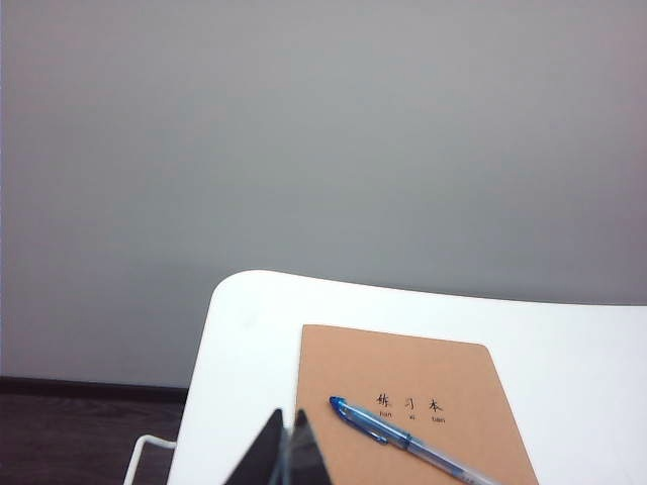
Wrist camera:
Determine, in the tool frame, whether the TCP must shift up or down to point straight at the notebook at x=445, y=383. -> down
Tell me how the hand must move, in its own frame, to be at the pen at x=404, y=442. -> right 6.1 cm / down 21.0 cm / forward 16.0 cm
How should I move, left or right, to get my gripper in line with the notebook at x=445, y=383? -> right
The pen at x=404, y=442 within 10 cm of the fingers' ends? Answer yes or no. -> no
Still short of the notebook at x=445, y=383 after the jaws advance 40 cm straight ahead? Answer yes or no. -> no
